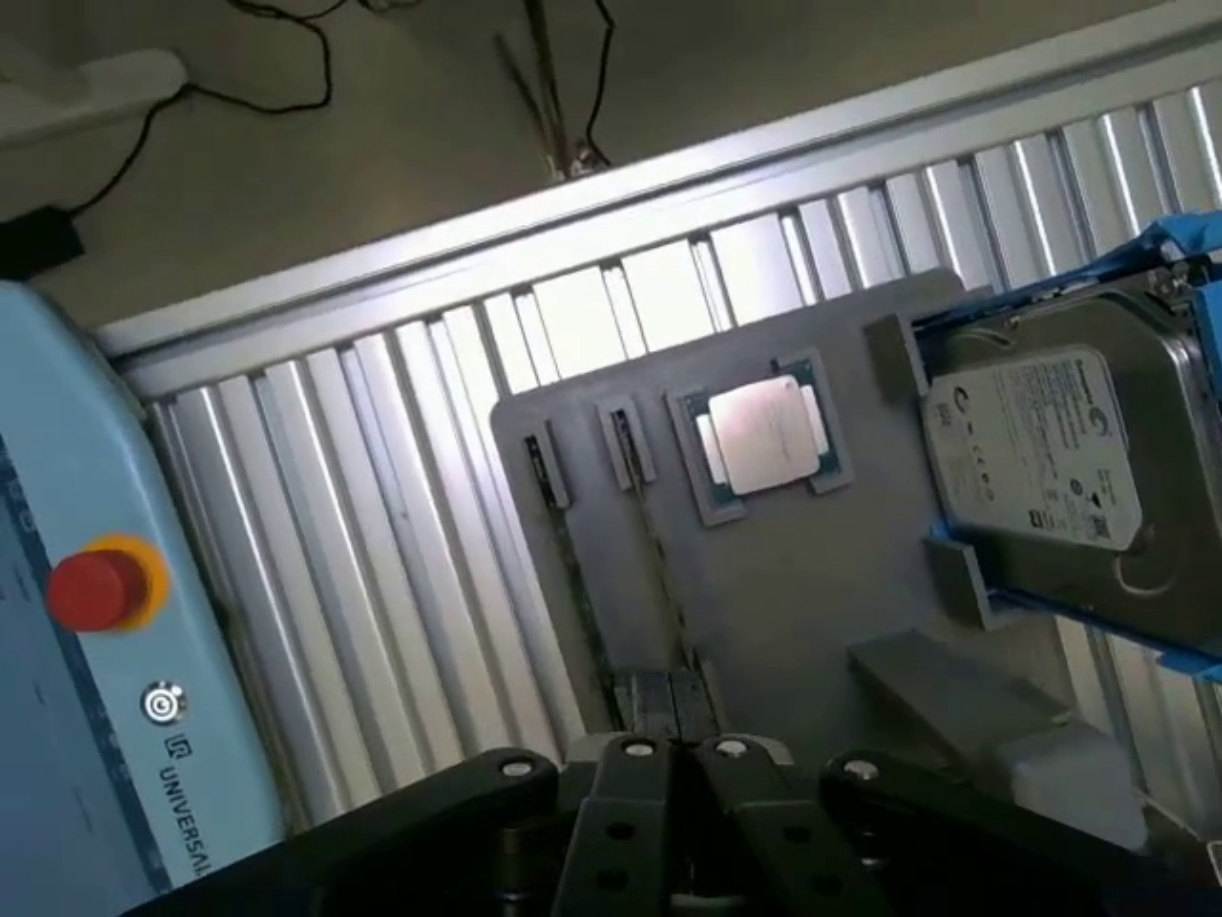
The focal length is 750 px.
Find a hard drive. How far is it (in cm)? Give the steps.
Pixel: (1072, 405)
Edges: (1044, 303), (1118, 629)
Span in the image = sqrt((1118 - 1044)^2 + (629 - 303)^2) = 334 px
Physical span ≈ 10.0 cm
Depth = focal length * physical span / span in the image = 750 * 10.0 / 334 = 22.5 cm
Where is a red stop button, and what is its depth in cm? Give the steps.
Pixel: (96, 587)
Edges: (97, 551), (97, 631)
Span in the image = 631 - 551 = 80 px
Physical span ≈ 2.9 cm
Depth = focal length * physical span / span in the image = 750 * 2.9 / 80 = 27.2 cm
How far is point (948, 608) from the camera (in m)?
0.318
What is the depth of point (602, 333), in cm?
32.2
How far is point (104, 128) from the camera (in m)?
1.129
